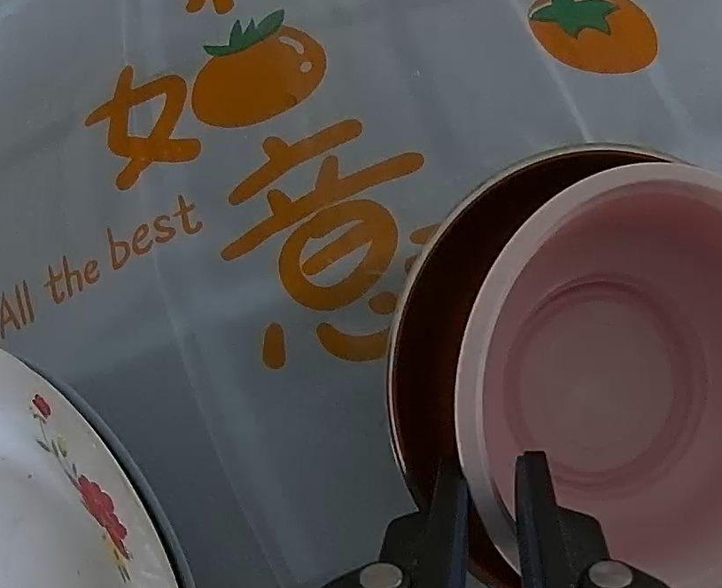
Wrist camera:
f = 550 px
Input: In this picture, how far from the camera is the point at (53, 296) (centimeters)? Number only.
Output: 19.7
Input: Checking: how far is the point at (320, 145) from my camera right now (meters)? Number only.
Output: 0.202
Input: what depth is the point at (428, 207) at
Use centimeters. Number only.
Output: 19.6
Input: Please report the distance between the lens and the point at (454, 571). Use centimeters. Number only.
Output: 7.9
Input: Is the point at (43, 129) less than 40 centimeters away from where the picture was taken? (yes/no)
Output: yes
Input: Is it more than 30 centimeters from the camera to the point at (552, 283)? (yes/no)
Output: no
